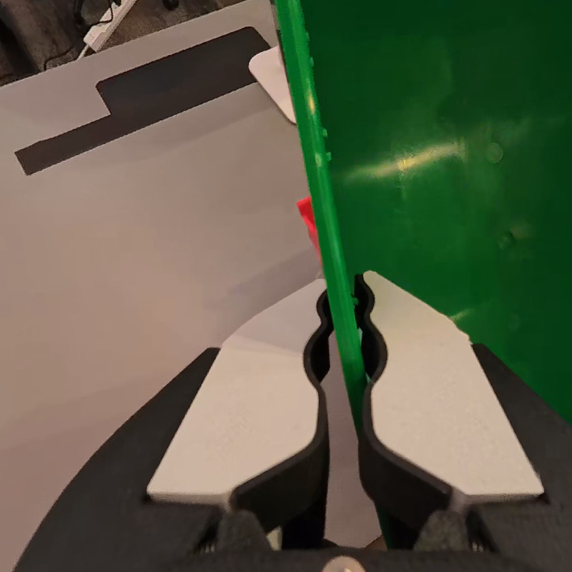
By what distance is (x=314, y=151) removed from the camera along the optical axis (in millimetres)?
93

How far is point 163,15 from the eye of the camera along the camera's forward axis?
1.893 metres

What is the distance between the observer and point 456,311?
0.183 m

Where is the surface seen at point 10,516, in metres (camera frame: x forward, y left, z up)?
(0.383, 0.242, -0.210)

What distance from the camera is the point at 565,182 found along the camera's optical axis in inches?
7.09

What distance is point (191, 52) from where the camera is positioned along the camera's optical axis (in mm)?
650

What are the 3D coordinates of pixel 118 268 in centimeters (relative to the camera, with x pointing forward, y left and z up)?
(48.8, 18.5, 1.7)

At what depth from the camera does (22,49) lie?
185.7cm

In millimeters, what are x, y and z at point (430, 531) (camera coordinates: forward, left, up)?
(52, -21, -36)

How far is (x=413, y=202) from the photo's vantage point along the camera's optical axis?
176mm

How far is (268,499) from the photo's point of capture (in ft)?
0.216

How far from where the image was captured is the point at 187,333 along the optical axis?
43.9cm
